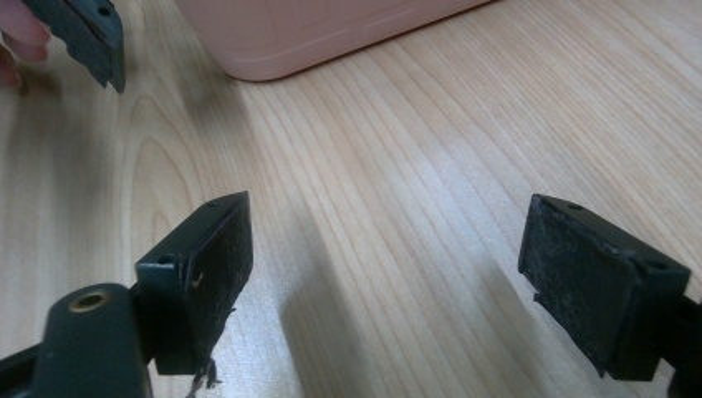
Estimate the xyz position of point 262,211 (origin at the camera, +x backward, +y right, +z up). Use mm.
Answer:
(-131, -32, -5)

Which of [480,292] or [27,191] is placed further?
[27,191]

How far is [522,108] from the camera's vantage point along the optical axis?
0.141 metres

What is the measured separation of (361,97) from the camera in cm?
15.3

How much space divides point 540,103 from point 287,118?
0.335 ft

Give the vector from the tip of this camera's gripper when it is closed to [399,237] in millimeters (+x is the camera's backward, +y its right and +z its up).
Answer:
(-9, 8, -7)

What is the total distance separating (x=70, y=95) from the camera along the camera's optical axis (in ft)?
0.561

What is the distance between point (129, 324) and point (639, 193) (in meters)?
0.147

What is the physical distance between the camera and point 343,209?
5.05 inches

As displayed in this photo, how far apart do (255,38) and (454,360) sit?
13.2 cm

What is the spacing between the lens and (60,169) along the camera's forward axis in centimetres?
15.0

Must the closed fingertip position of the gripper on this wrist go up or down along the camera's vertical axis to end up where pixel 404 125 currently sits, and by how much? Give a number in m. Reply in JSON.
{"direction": "up", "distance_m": 0.036}

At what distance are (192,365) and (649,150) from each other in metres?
0.156

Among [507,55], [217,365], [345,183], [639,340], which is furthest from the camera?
[507,55]

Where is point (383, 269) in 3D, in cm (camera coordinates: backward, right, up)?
(-11.6, 1.1, -2.3)

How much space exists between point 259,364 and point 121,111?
0.130m

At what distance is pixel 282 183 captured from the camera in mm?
136

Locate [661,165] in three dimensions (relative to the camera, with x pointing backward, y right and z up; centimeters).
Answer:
(-12.4, 10.8, 1.2)

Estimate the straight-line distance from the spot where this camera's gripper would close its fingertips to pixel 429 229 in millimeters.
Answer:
20

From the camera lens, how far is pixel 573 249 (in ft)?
0.244

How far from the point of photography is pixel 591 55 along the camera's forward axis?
0.151 metres

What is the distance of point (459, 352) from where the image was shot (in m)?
0.103

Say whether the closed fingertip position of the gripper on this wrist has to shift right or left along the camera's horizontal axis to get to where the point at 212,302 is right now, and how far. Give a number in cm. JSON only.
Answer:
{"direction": "left", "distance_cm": 3.6}

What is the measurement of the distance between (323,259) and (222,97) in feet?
0.299

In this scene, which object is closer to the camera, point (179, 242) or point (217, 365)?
point (179, 242)

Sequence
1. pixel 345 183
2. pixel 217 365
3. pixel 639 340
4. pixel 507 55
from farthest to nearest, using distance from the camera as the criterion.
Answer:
pixel 507 55 > pixel 345 183 > pixel 217 365 > pixel 639 340
